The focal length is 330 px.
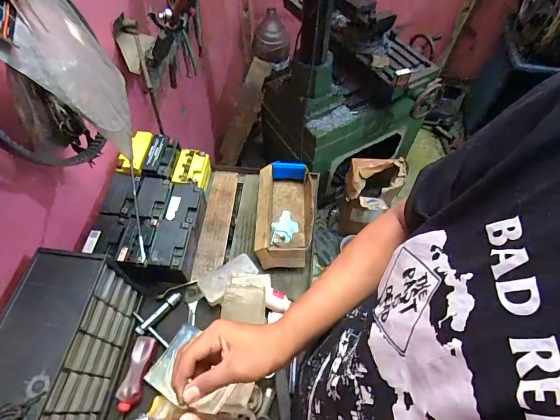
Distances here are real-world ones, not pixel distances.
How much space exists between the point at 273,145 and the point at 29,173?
4.209 feet

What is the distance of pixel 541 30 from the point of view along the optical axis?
1329mm

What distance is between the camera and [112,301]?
0.621 meters

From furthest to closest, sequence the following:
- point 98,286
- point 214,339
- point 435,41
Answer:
point 435,41
point 98,286
point 214,339

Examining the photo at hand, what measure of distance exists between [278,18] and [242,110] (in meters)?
0.653

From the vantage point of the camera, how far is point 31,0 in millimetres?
428

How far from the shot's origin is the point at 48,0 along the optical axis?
1.536 ft

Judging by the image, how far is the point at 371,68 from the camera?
1264 mm

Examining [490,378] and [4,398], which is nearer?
[490,378]

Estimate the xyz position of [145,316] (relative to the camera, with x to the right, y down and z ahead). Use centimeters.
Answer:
(-28.4, 22.5, 71.0)

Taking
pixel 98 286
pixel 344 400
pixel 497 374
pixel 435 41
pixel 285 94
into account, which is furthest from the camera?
pixel 435 41

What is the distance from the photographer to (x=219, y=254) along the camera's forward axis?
815 mm

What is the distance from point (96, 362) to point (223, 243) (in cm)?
35.1

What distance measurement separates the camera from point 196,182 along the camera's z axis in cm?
82.9

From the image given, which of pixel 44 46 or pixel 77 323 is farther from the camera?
pixel 77 323

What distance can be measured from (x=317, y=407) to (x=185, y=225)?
50.2 centimetres

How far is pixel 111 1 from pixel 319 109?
756mm

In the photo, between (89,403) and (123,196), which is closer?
(89,403)

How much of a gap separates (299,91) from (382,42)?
1.177 ft

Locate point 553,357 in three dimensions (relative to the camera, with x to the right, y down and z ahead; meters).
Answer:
(0.148, 0.080, 0.177)

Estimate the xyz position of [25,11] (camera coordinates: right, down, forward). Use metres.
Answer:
(-0.297, -0.231, 0.397)

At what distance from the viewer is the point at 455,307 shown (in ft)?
0.756

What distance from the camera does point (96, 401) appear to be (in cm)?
60.2
